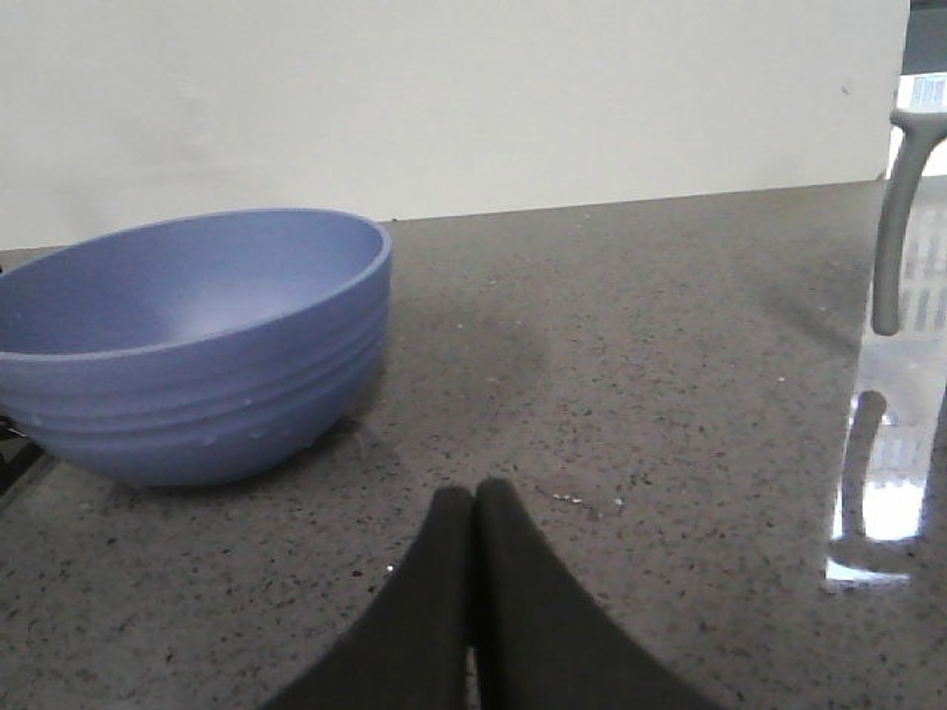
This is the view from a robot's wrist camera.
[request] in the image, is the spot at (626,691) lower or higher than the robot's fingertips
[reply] Lower.
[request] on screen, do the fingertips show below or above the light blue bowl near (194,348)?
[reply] Below.
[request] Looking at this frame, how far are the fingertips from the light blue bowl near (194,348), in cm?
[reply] 11.6 cm.
